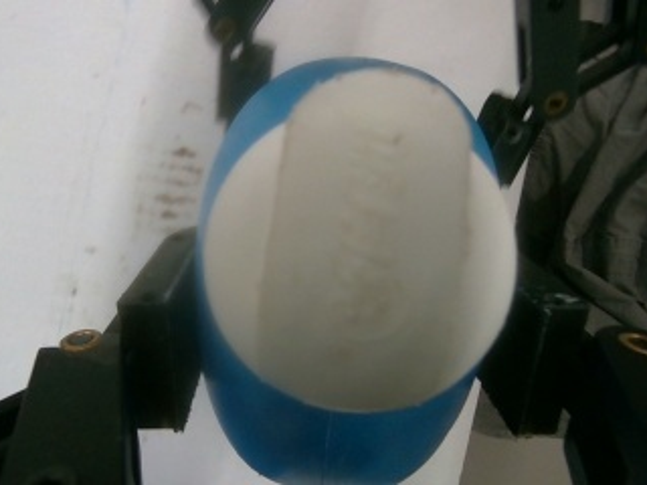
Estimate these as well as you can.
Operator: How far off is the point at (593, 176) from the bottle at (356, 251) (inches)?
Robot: 18.4
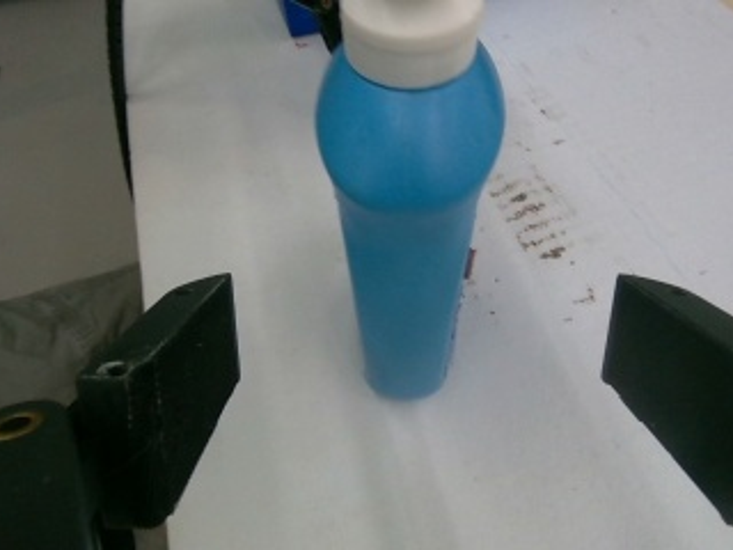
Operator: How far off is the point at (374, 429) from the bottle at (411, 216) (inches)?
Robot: 6.0
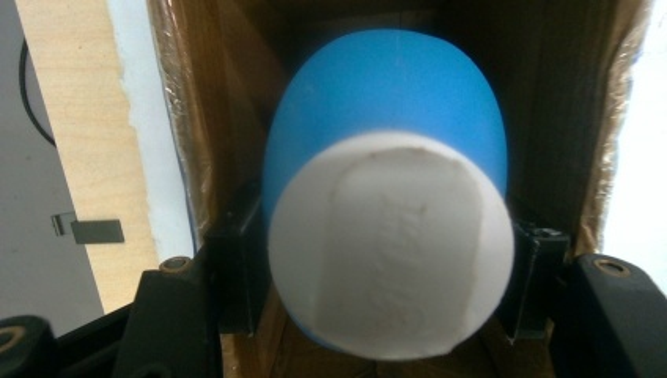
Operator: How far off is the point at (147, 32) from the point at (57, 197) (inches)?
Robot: 42.1
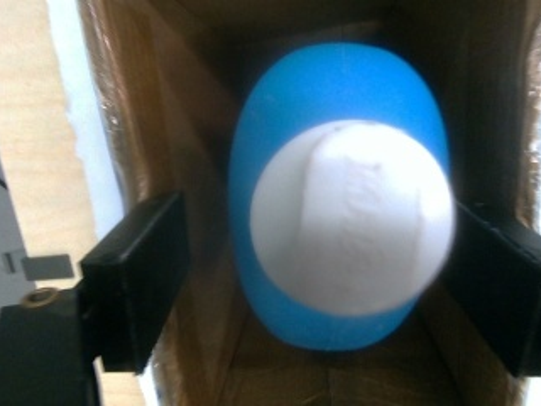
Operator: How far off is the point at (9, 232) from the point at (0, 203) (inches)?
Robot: 3.4
